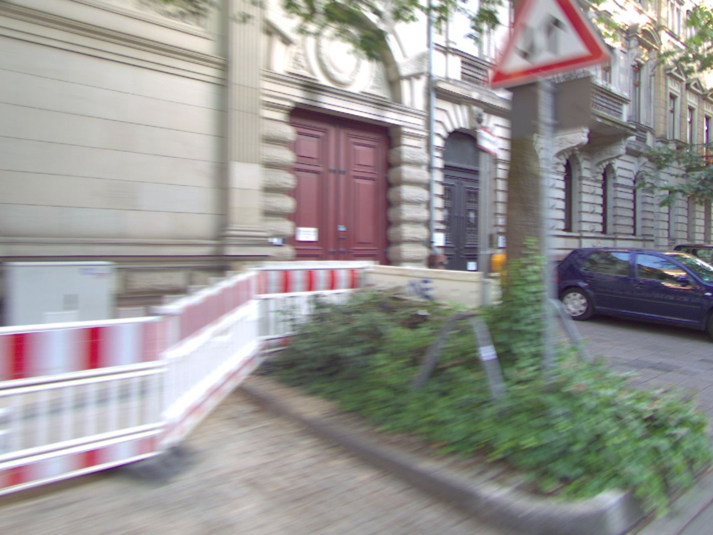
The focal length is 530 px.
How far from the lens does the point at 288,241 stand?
31.5 feet

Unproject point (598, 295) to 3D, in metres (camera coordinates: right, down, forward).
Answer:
(4.53, 0.50, 10.18)

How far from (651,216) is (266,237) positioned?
17.1 meters

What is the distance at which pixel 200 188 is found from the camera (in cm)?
808

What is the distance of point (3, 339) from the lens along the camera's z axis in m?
6.15

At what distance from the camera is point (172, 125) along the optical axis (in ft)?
25.4

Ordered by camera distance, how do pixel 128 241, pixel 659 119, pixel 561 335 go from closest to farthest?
pixel 128 241, pixel 561 335, pixel 659 119

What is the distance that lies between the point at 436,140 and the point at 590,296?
14.8ft

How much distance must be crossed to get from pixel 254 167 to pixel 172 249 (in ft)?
6.16

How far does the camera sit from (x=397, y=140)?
36.9 ft

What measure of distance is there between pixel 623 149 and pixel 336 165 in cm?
1059

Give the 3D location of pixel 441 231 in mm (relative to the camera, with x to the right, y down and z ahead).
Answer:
(1891, -783, 11972)

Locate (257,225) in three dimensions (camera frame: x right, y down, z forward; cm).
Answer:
(-163, -65, 854)

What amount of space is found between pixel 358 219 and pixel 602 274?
4.72 metres

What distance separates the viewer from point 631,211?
18940 millimetres

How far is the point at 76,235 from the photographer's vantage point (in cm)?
689

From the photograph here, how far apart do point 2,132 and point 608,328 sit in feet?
32.1

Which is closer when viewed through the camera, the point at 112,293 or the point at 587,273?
the point at 112,293

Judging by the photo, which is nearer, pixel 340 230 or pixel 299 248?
pixel 299 248

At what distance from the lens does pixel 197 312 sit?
3.88m

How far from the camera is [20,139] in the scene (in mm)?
6412

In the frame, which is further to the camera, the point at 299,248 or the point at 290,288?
the point at 299,248

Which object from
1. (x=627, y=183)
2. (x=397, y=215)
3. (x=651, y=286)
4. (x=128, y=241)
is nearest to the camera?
(x=128, y=241)
